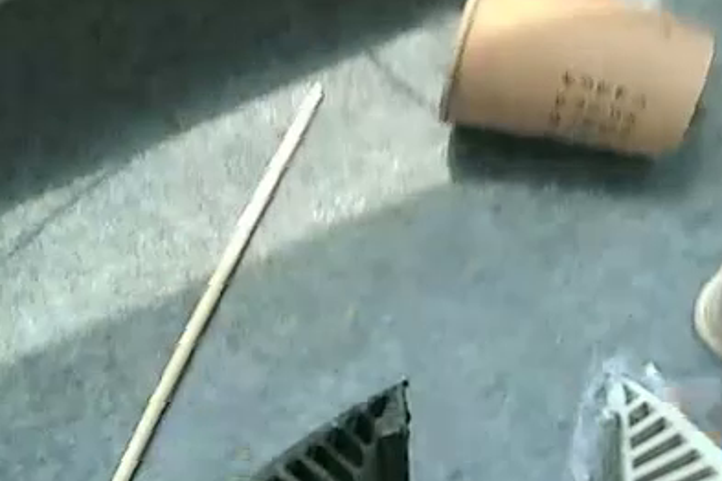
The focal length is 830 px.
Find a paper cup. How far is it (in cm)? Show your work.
Location: (559, 63)
Edge pixels: (460, 27), (695, 106)
Span in the image = √((695 - 460)² + (106 - 27)²) = 248 px
Physical span ≈ 8.7 cm
Distance from the camera = focal length · physical span / span in the image = 830 · 8.7 / 248 = 29.1 cm
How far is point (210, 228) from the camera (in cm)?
35.1
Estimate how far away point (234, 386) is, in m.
0.331
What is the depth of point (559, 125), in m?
0.297
